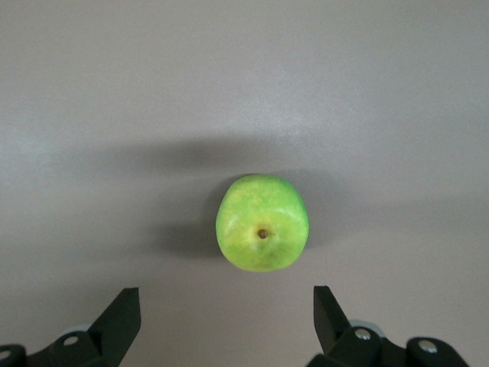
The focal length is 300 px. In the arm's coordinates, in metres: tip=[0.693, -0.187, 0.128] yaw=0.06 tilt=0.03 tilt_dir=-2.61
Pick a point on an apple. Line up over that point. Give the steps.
Apple: at (263, 222)
Where the gripper would land: (234, 248)
Error right in the image ~ 0.023 m
Error up in the image ~ 0.022 m
Image right, in the arm's axes = (cos(yaw), sin(yaw)) = (cos(0.06), sin(0.06)) = (0.998, 0.060)
Image up, in the arm's axes = (-sin(yaw), cos(yaw)) = (-0.060, 0.998)
Move = error right * image right + error up * image up = 0.023 * (0.998, 0.060) + 0.022 * (-0.060, 0.998) = (0.022, 0.023) m
Goal = tip + move = (0.693, -0.187) + (0.022, 0.023) = (0.715, -0.164) m
Distance to move = sqrt(0.022**2 + 0.023**2) = 0.032 m
Lined up before moving (within 0.02 m)? 0.032 >= 0.02, so no
